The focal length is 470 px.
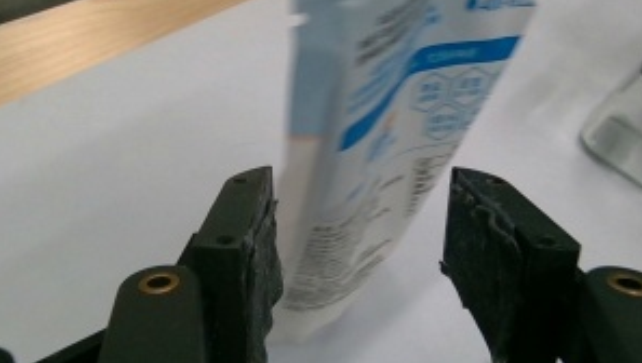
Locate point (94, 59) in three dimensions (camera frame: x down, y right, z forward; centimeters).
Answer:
(-8.5, -15.9, 32.8)

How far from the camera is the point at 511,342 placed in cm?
8.0

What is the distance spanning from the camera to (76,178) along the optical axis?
252 mm

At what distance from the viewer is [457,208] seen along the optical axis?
110mm

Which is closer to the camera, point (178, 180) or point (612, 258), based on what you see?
point (178, 180)

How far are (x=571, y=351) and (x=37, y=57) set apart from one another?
1.169ft

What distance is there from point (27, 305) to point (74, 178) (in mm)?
72

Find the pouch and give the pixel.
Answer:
(398, 102)

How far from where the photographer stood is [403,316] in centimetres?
24.3

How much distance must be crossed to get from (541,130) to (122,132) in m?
0.29

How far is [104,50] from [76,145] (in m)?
0.10

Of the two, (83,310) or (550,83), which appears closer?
(83,310)

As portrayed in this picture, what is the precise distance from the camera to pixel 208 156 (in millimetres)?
278

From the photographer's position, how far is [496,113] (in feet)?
1.17

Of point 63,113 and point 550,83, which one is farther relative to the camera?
point 550,83

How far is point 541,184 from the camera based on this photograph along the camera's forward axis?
12.62 inches

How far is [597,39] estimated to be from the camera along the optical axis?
44.9 centimetres

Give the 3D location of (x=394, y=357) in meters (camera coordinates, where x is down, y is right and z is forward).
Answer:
(0.087, 0.036, 0.229)
